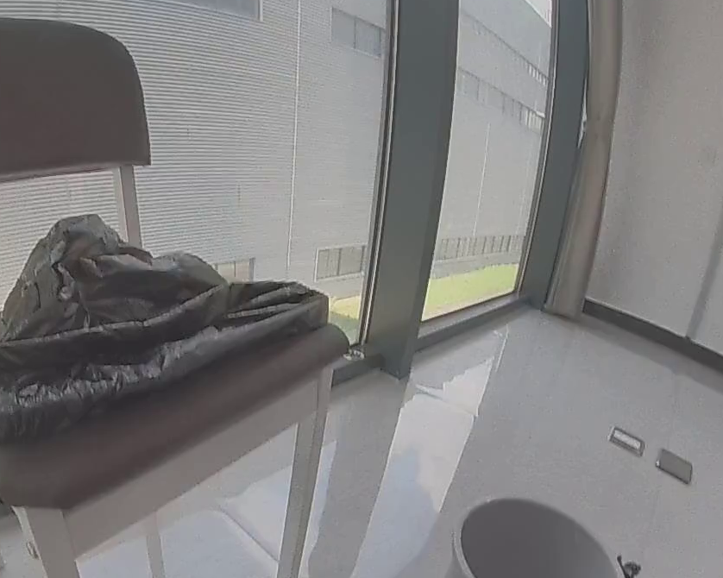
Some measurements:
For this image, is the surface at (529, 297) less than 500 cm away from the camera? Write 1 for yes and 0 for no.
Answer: 1
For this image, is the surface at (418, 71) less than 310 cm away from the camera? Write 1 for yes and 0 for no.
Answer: 1
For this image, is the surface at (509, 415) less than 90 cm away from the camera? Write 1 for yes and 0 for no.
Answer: 0
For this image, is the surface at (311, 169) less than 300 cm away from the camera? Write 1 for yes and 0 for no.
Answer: 1
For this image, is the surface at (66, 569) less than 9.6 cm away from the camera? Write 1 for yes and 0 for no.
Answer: 0
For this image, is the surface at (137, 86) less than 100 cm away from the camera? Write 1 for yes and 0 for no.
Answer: 1
